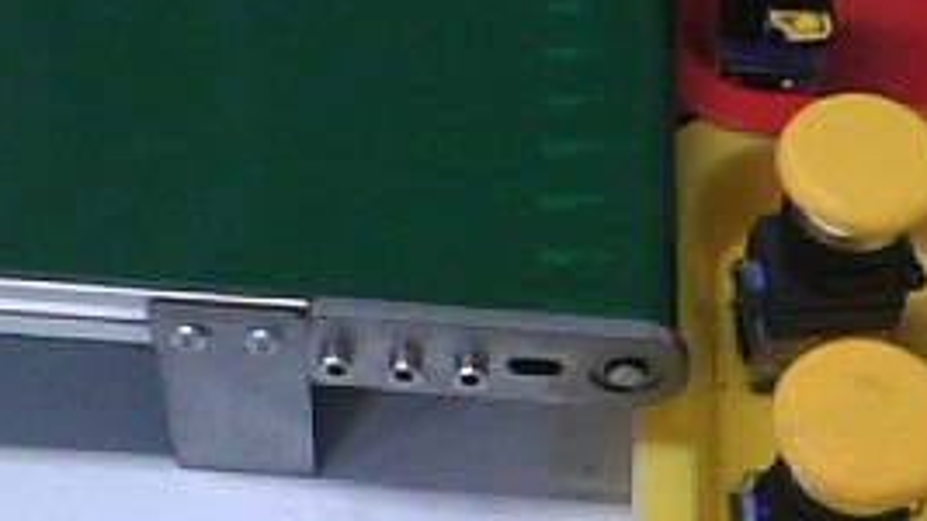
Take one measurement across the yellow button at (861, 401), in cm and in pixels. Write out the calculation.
Physical size ≈ 3.7 cm
Edges: (849, 338), (883, 512)
Size in pixels = √((883 − 849)² + (512 − 338)²) = 177 px
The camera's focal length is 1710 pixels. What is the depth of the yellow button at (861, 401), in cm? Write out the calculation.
Depth = focal length × physical size / size in pixels = 1710 × 3.7 / 177 = 35.7 cm
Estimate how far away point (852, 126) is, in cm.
37.8
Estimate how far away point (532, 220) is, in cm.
36.8
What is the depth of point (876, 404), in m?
0.340
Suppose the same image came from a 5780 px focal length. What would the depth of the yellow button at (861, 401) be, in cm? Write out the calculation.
Depth = focal length × physical size / size in pixels = 5780 × 3.7 / 177 = 120.8 cm
